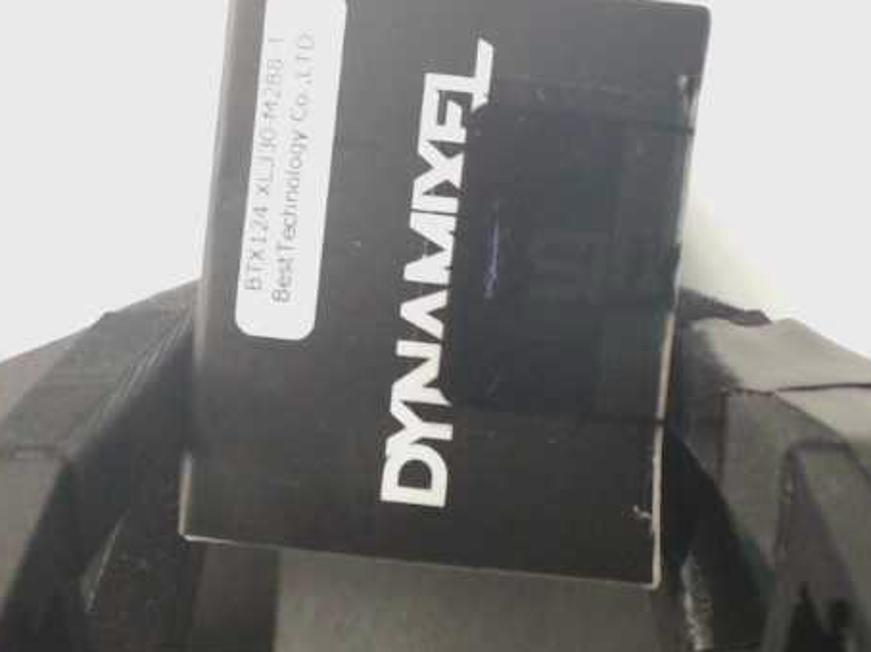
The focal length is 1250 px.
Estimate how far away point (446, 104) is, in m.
0.12
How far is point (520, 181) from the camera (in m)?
0.12
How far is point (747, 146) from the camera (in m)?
0.17
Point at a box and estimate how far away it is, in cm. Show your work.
Position in the image: (438, 296)
Opposite edges: (206, 249), (674, 294)
Apparent size = √((674 − 206)² + (294 − 249)²) = 470 px
True size ≈ 4.8 cm
Depth = focal length × true size ÷ apparent size = 1250 × 4.8 ÷ 470 = 12.8 cm
